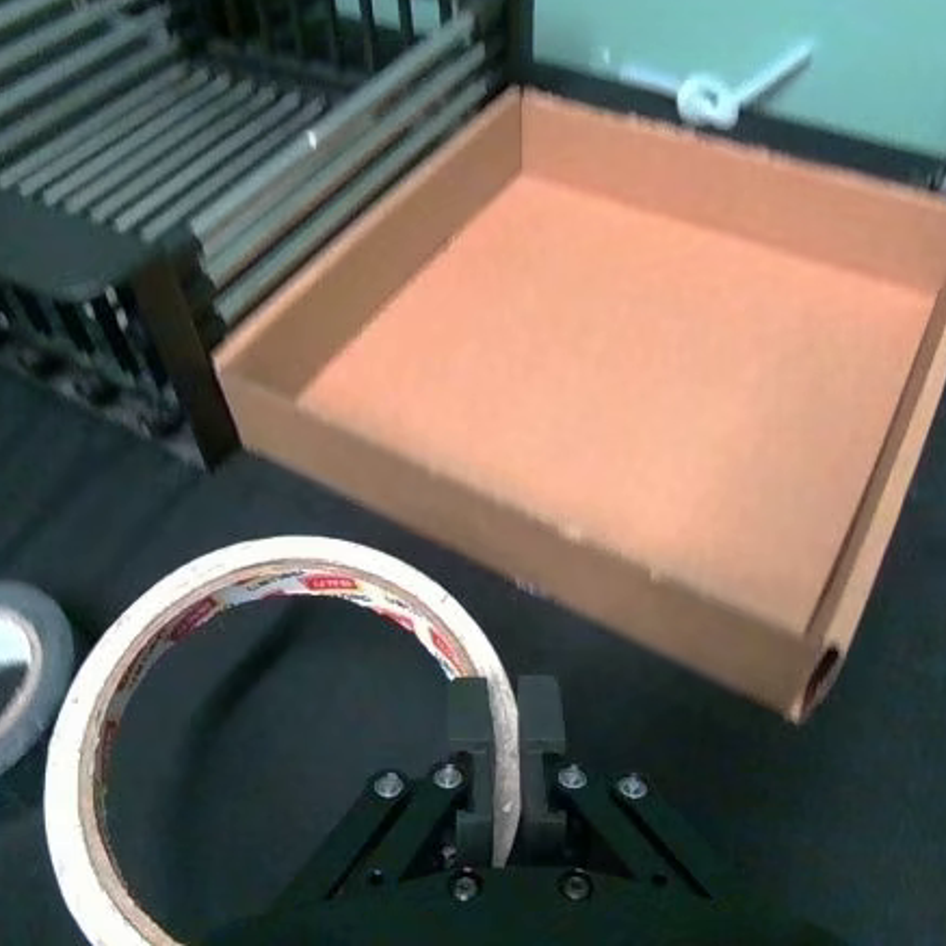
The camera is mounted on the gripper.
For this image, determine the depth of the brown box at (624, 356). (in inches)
12.5 in.
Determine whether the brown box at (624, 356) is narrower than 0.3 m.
yep
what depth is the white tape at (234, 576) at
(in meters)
Around 0.193 m.
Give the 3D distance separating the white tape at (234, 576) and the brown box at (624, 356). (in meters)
My estimate is 0.176 m.
